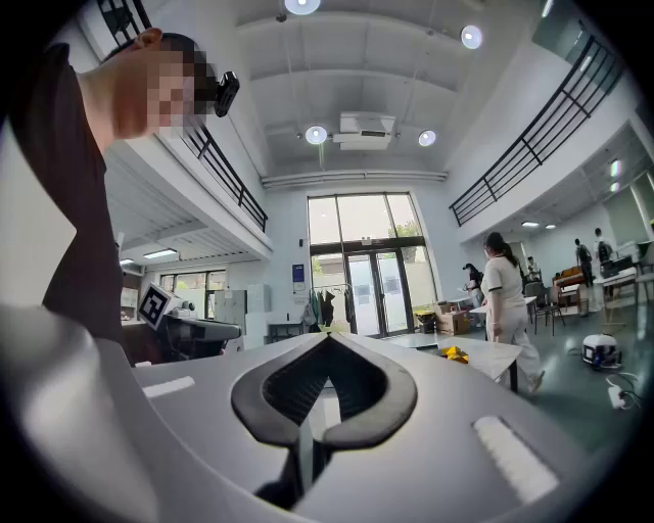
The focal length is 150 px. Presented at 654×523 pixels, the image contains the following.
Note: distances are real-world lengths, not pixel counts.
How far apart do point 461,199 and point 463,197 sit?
0.379ft

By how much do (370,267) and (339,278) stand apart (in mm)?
891

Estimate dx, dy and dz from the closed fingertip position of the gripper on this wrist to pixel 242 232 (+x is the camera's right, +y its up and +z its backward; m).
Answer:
(-1.564, 0.501, -2.466)

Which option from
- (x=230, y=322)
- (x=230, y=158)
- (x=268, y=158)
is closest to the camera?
(x=230, y=158)

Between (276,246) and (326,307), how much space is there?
79.50 inches

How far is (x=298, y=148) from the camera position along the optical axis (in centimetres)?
417.8

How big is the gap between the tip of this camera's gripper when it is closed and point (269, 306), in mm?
3717

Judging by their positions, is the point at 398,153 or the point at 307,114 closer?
the point at 307,114

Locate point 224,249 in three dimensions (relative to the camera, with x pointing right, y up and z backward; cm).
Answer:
(-265.0, 18.4, -346.3)

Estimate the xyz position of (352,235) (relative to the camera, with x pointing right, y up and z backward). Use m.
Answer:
(0.644, 0.614, -4.317)

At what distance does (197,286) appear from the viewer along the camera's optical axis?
12.327ft

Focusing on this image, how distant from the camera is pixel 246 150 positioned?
10.191ft

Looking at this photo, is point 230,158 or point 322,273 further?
point 322,273

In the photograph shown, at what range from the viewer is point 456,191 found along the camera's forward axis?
3.895 meters

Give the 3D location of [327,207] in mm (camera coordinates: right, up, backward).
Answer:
(-54, 1503, -4584)

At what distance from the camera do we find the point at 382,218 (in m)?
4.502

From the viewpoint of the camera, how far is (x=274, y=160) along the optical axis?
4431 mm

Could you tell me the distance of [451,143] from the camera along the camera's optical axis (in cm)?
337.3

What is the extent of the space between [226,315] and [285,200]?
3436 mm

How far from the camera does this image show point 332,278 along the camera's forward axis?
13.078ft

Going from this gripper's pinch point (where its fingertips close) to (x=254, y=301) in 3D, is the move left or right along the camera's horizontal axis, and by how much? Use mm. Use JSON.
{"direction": "left", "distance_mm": 1623}

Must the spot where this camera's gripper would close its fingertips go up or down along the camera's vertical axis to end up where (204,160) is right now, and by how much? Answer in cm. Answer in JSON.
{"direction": "up", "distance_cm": 149.2}

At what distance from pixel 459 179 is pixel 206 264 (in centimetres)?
791.9

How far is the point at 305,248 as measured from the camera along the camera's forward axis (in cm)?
391.8

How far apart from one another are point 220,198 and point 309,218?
109.62 inches

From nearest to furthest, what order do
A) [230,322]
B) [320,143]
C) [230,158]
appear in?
1. [230,158]
2. [230,322]
3. [320,143]
